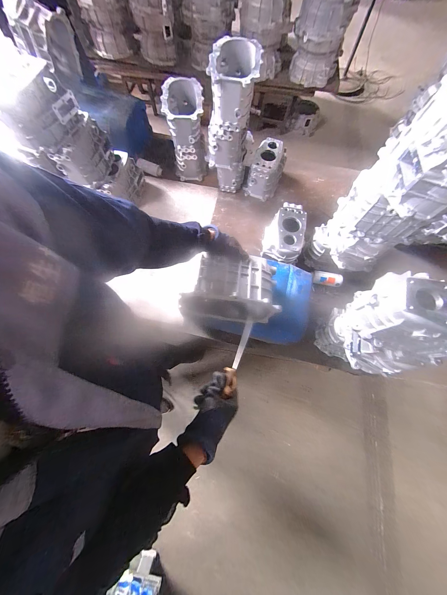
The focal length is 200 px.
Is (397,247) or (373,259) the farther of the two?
(397,247)

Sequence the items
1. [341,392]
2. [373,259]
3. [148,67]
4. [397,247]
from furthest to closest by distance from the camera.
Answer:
[148,67] > [397,247] > [341,392] > [373,259]

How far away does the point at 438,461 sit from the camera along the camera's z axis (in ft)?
3.67

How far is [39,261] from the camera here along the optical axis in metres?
0.16

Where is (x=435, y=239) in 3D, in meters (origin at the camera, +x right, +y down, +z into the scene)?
(1.324, -0.363, 1.254)

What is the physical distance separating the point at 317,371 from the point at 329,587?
991 mm

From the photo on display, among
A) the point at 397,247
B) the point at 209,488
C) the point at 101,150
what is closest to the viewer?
the point at 101,150

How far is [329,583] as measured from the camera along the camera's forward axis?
3.214ft

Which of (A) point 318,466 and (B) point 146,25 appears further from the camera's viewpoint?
(B) point 146,25

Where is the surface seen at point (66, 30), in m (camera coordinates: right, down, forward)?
(-0.628, -1.069, 0.802)

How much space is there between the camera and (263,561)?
0.94 meters

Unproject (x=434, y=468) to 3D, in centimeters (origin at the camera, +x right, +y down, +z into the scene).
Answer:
(117.0, 94.8, 111.4)

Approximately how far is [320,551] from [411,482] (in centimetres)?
61.8

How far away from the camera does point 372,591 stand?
0.93 meters

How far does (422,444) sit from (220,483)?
119.5 cm

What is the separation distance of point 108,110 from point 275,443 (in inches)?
75.95

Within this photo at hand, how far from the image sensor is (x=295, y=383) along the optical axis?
1.23m

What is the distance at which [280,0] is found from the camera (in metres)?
1.16

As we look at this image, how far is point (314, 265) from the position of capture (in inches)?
38.33

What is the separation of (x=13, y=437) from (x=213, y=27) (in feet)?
7.67

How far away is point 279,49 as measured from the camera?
1.43 metres

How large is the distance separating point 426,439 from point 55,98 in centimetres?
240.4

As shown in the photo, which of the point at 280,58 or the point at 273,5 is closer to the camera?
the point at 273,5
